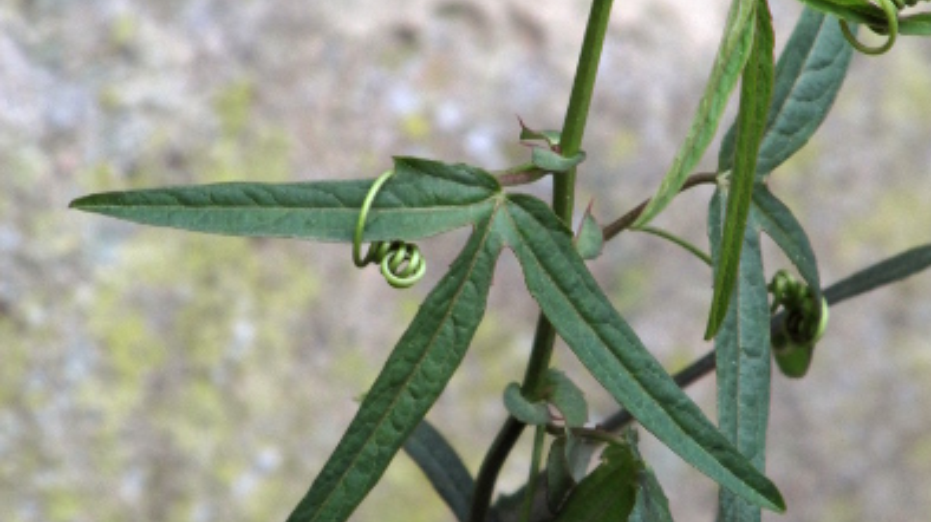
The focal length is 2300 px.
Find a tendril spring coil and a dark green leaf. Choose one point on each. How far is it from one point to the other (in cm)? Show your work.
Tendril spring coil: pixel (386, 251), depth ~ 32.8 cm
Dark green leaf: pixel (743, 414), depth ~ 34.9 cm
Offset across the image ~ 5.8 cm
Depth offset = 34.9 - 32.8 = 2.1 cm
Straight-line distance = sqrt(offset across the image**2 + depth offset**2) = sqrt(5.8**2 + 2.1**2) = 6.2 cm
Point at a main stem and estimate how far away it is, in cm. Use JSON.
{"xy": [561, 211], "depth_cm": 33.9}
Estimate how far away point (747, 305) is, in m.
0.351
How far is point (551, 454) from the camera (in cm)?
35.2
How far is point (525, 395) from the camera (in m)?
0.351
